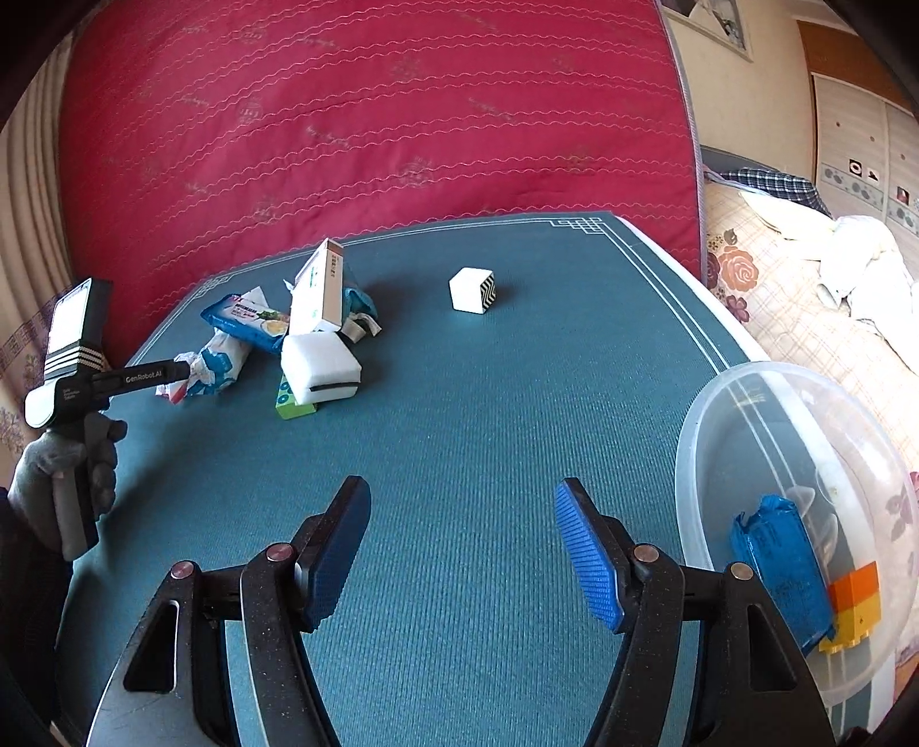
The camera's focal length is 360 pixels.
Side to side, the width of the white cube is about 0.041 m.
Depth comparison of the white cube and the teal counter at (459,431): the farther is the white cube.
